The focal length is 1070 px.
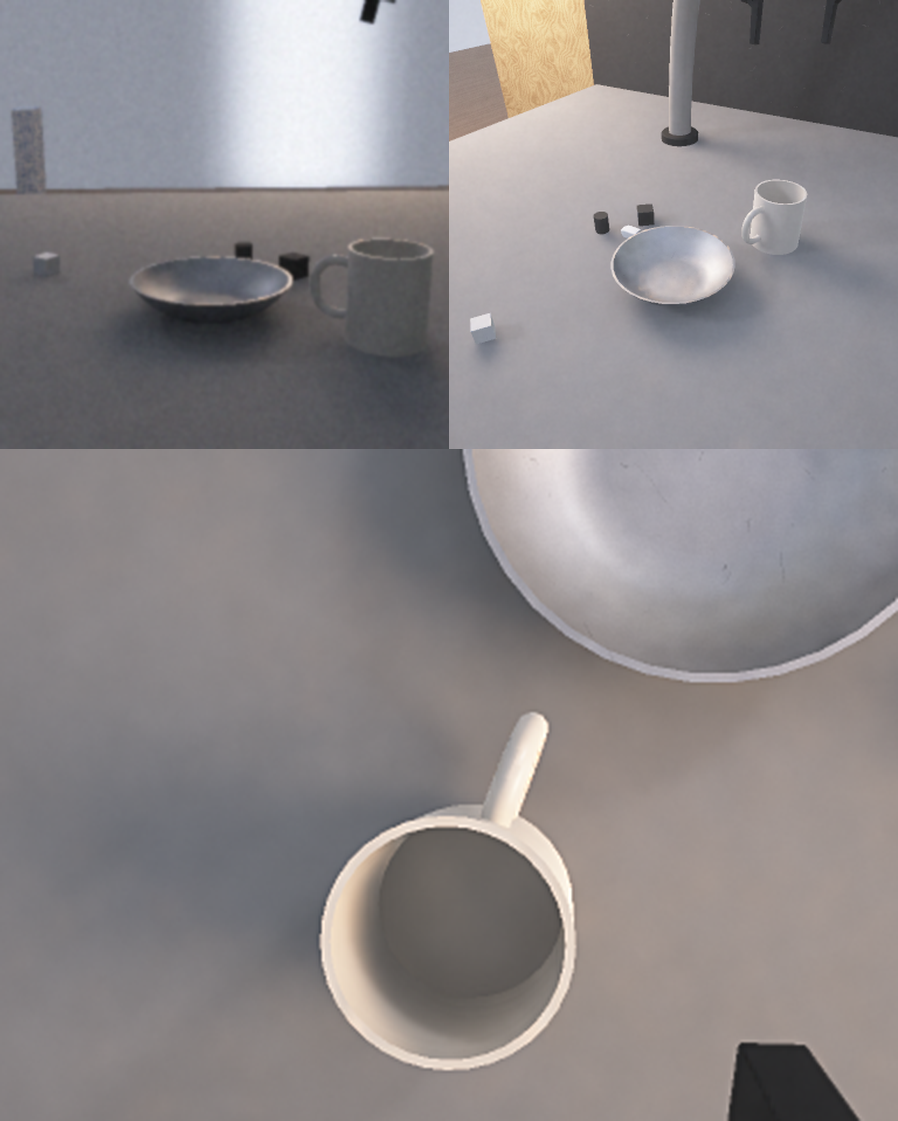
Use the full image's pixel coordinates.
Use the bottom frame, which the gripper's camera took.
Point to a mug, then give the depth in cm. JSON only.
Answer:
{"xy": [454, 927], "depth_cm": 40.5}

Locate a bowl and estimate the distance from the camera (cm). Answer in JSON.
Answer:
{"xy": [723, 457], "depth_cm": 39.2}

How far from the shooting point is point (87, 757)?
0.423 metres

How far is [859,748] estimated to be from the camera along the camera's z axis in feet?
1.288

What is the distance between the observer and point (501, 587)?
405 millimetres

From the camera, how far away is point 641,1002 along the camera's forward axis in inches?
15.86

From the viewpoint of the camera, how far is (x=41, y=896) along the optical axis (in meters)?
0.426

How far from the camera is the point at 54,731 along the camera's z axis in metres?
0.424

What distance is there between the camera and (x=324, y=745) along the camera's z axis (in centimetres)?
41.3

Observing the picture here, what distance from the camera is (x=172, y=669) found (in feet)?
1.374
